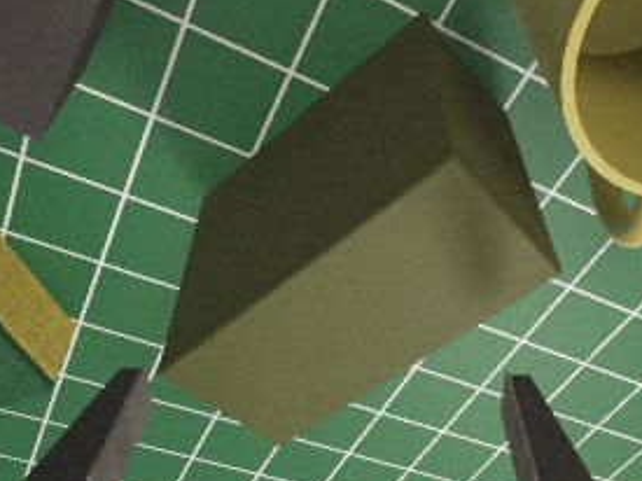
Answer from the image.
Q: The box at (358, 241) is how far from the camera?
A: 18.5 centimetres or so.
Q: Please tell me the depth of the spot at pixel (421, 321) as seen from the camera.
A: Roughly 20.1 centimetres.
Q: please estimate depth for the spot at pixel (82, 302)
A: It's 32.6 centimetres away.
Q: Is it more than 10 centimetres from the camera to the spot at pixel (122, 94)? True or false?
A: true
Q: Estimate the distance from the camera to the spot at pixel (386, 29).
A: 24.8 centimetres from the camera.
